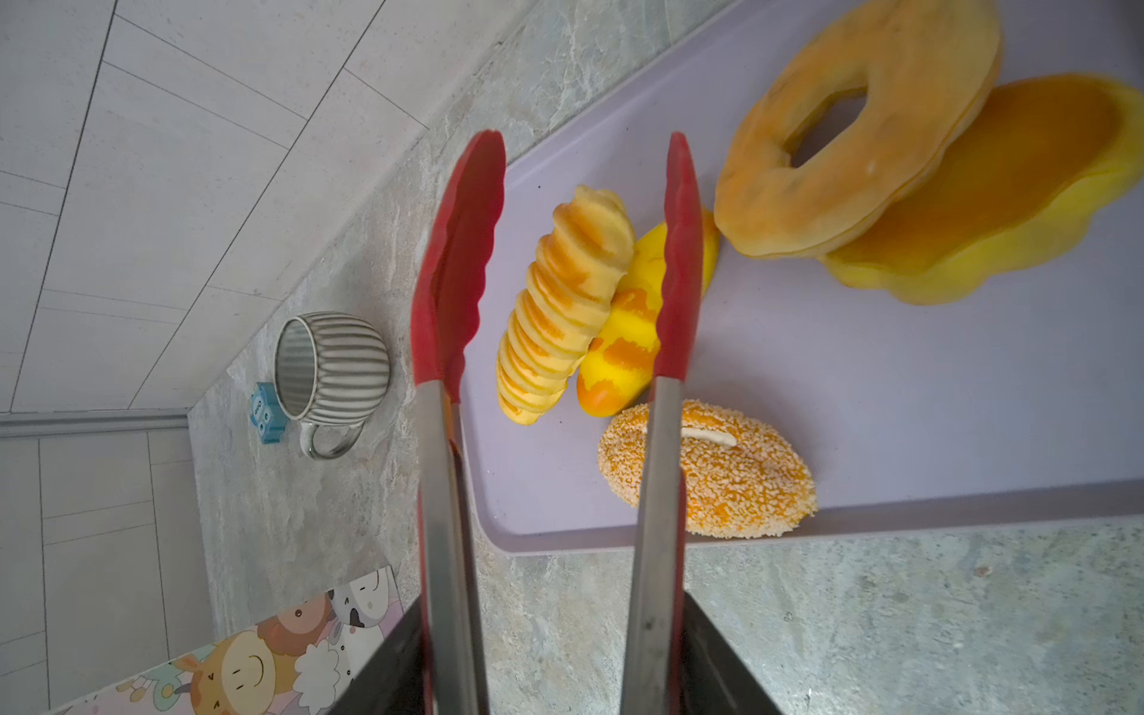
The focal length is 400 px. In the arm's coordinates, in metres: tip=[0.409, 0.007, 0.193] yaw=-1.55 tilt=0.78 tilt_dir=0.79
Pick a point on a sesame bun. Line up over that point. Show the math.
Sesame bun: pixel (730, 477)
Where the gripper would land: (546, 616)
Offset right in the image ≈ 0.019 m
Offset up in the image ≈ 0.017 m
Image right, in the arm's axes = (cos(yaw), sin(yaw)) = (cos(-1.55), sin(-1.55)) = (0.021, -1.000)
Image up, in the arm's axes = (-sin(yaw), cos(yaw)) = (1.000, 0.021)
Move = offset right × image right + offset up × image up = 0.019 × (0.021, -1.000) + 0.017 × (1.000, 0.021) = (0.017, -0.019) m
Target = tip + move = (0.409, 0.007) + (0.017, -0.019) = (0.426, -0.012) m
Distance to move = √(0.017² + (-0.019)²) = 0.025 m
Lined up to begin with (within 0.02 m)? 0.025 ≥ 0.02, so no
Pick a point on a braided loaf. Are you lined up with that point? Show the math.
Braided loaf: pixel (563, 302)
Where the gripper would land: (546, 616)
Offset right in the image ≈ -0.054 m (measured in the arm's xy plane; from this camera angle, the point appears right of the landing spot)
Offset up in the image ≈ 0.098 m
Image right, in the arm's axes = (cos(yaw), sin(yaw)) = (cos(-1.55), sin(-1.55)) = (0.021, -1.000)
Image up, in the arm's axes = (-sin(yaw), cos(yaw)) = (1.000, 0.021)
Move = offset right × image right + offset up × image up = -0.054 × (0.021, -1.000) + 0.098 × (1.000, 0.021) = (0.097, 0.056) m
Target = tip + move = (0.409, 0.007) + (0.097, 0.056) = (0.506, 0.063) m
Distance to move = √(0.097² + 0.056²) = 0.112 m
Lined up (within 0.02 m)? 0.112 ≥ 0.02, so no
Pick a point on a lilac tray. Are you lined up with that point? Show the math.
Lilac tray: pixel (897, 403)
Where the gripper would land: (546, 616)
Offset right in the image ≈ 0.086 m
Offset up in the image ≈ 0.048 m
Image right, in the arm's axes = (cos(yaw), sin(yaw)) = (cos(-1.55), sin(-1.55)) = (0.021, -1.000)
Image up, in the arm's axes = (-sin(yaw), cos(yaw)) = (1.000, 0.021)
Move = offset right × image right + offset up × image up = 0.086 × (0.021, -1.000) + 0.048 × (1.000, 0.021) = (0.050, -0.085) m
Target = tip + move = (0.409, 0.007) + (0.050, -0.085) = (0.459, -0.078) m
Distance to move = √(0.050² + (-0.085)²) = 0.099 m
Lined up (within 0.02 m)? 0.099 ≥ 0.02, so no
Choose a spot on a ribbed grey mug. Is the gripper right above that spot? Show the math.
Ribbed grey mug: pixel (331, 365)
Where the gripper would land: (546, 616)
Offset right in the image ≈ -0.289 m
Offset up in the image ≈ 0.084 m
Image right, in the arm's axes = (cos(yaw), sin(yaw)) = (cos(-1.55), sin(-1.55)) = (0.021, -1.000)
Image up, in the arm's axes = (-sin(yaw), cos(yaw)) = (1.000, 0.021)
Move = offset right × image right + offset up × image up = -0.289 × (0.021, -1.000) + 0.084 × (1.000, 0.021) = (0.078, 0.291) m
Target = tip + move = (0.409, 0.007) + (0.078, 0.291) = (0.487, 0.298) m
Distance to move = √(0.078² + 0.291²) = 0.301 m
Lined up (within 0.02 m)? 0.301 ≥ 0.02, so no
